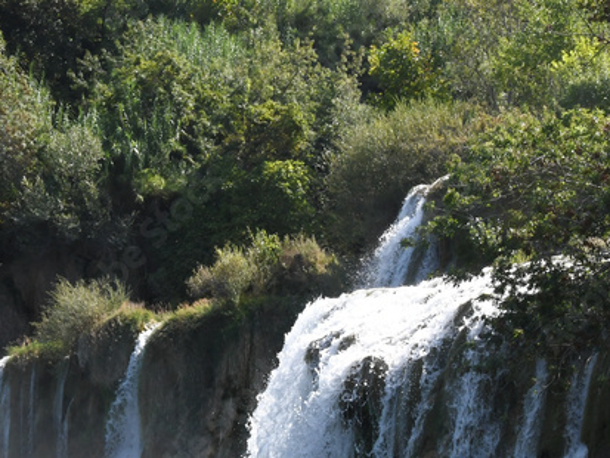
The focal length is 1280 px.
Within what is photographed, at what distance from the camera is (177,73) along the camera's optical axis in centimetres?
3506

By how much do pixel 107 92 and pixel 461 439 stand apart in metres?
24.7

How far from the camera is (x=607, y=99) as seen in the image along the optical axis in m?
25.8

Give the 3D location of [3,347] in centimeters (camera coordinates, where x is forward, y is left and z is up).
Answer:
(2917, 690, -272)

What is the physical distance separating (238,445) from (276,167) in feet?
27.3

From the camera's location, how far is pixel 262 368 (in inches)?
874

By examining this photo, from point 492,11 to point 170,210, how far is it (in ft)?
37.1

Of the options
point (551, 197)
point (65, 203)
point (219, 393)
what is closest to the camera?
point (551, 197)

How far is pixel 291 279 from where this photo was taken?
909 inches

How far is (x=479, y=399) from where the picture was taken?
42.0ft

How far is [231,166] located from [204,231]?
1.73m

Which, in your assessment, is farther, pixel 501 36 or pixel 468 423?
pixel 501 36

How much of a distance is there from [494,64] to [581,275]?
20.4 metres

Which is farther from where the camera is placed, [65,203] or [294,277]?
[65,203]

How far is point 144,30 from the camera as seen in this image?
39.5 m

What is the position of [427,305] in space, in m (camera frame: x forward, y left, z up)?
(15.61, -1.49, -0.92)

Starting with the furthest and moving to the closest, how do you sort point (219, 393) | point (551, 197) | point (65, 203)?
1. point (65, 203)
2. point (219, 393)
3. point (551, 197)

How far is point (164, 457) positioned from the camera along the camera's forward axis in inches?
924

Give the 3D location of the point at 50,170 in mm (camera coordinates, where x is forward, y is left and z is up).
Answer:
(30951, 6155, 1413)

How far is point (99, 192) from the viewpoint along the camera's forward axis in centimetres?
3144

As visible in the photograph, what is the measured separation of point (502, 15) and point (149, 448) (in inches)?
694

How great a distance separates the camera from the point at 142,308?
25.5 m
